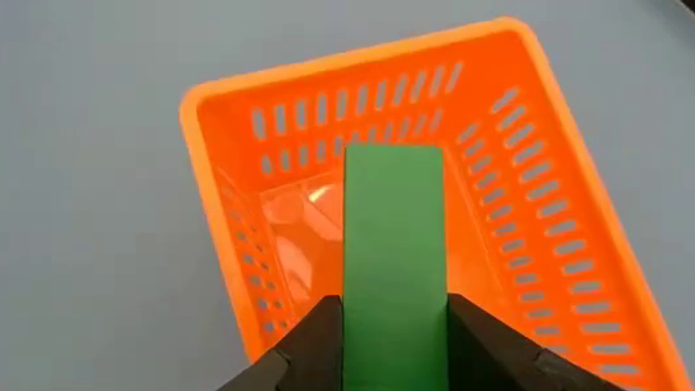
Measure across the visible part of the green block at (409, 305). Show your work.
Actual span: about 2.2 cm
Edges: (344, 305), (445, 305)
Span in pixels = 445 - 344 = 101 px
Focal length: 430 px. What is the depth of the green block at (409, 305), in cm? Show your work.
Depth = focal length * actual span / span in pixels = 430 * 2.2 / 101 = 9.4 cm
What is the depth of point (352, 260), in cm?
9.3
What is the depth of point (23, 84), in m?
0.166
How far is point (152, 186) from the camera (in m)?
0.164
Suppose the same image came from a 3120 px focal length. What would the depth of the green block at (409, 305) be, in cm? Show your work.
Depth = focal length * actual span / span in pixels = 3120 * 2.2 / 101 = 68.0 cm
